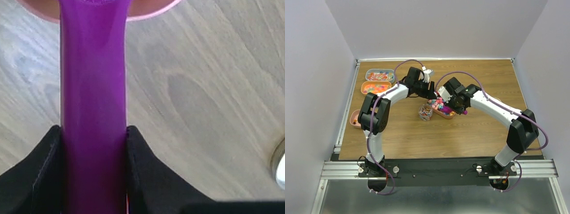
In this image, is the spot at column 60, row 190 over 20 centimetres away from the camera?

Nope

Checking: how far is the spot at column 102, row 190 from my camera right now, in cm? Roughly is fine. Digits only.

12

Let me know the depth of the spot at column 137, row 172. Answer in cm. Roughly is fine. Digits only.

10

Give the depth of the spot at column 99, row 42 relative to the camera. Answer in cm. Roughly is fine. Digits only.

12

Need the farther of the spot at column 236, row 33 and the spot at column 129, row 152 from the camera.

spot at column 236, row 33

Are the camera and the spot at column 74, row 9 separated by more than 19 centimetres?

Nope

